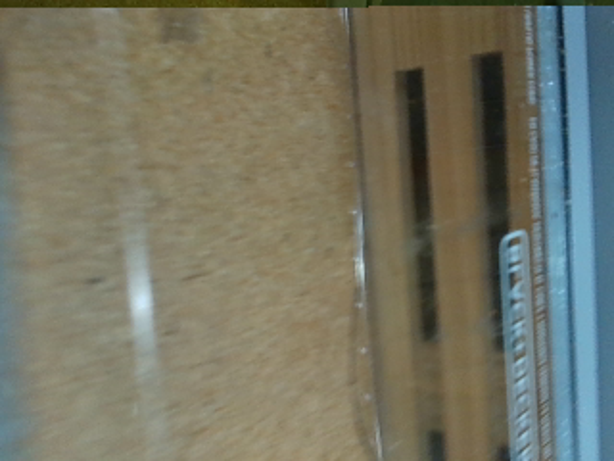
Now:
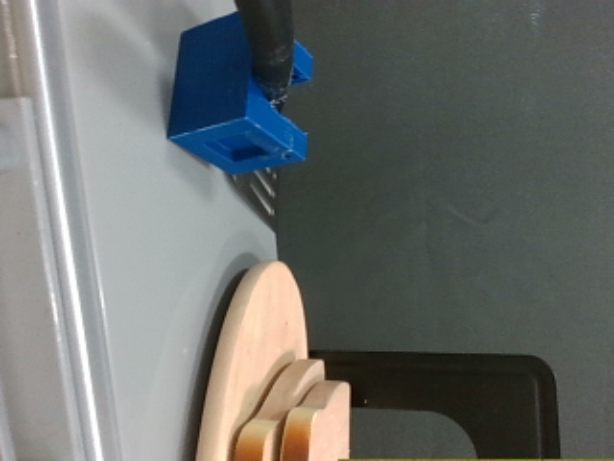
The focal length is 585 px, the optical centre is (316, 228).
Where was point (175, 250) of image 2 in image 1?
out of view
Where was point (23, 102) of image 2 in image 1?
out of view
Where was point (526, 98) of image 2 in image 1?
out of view
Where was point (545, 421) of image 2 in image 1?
out of view
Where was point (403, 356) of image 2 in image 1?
out of view
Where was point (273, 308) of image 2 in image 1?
out of view
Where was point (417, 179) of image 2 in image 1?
out of view
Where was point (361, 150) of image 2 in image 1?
out of view
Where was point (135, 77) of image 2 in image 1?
out of view
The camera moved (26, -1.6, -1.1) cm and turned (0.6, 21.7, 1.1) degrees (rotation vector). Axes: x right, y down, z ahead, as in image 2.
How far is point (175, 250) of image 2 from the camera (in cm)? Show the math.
Match in image 1: out of view, so can't triangulate
Depth by eye ≈ 23.5 cm
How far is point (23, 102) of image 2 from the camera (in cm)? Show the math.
Match in image 1: out of view, so can't triangulate
Depth by eye ≈ 17.0 cm
